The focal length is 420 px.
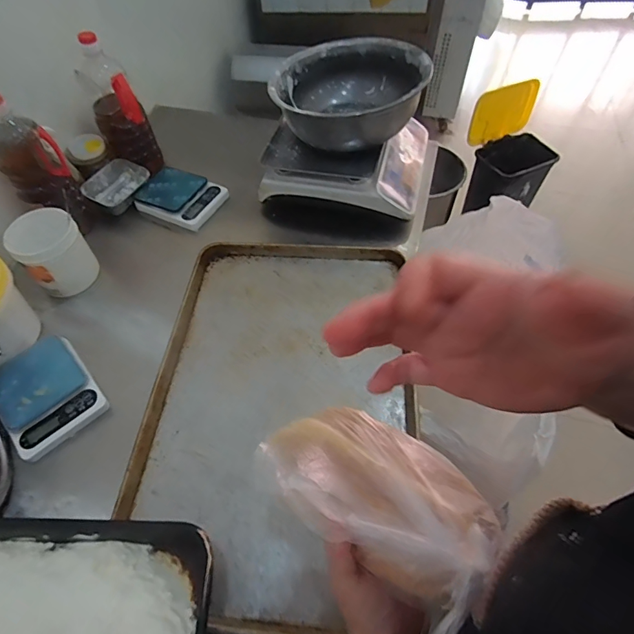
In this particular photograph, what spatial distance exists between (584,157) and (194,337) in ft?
7.814

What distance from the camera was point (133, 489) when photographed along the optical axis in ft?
1.943

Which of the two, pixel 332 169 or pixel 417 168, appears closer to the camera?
pixel 332 169

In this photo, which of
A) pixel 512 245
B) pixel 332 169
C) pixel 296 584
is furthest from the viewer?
pixel 512 245

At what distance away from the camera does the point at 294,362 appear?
28.78 inches

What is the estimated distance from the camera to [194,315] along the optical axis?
777mm

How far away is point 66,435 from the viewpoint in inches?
25.42

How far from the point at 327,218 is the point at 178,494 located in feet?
2.000

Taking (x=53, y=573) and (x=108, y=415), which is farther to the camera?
(x=108, y=415)

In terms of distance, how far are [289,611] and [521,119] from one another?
1984 mm

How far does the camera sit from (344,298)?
788 mm

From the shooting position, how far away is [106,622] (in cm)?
40.4

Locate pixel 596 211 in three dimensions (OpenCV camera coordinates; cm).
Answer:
(139.4, -53.3, 215.1)

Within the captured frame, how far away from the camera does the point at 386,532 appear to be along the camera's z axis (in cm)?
30.8

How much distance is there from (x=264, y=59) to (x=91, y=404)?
1.249 m

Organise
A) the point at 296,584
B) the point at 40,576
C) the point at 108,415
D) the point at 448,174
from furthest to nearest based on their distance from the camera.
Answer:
the point at 448,174
the point at 108,415
the point at 296,584
the point at 40,576

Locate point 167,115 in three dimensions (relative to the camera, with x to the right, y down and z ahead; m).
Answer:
(-0.407, -0.550, 1.116)

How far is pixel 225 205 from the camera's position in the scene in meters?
0.978

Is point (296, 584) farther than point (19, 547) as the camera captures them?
Yes

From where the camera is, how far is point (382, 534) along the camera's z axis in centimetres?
30.9

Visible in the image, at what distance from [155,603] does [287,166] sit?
738 millimetres

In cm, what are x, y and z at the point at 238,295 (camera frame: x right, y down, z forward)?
(-14.9, -4.3, 80.1)

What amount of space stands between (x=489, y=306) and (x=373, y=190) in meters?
0.681
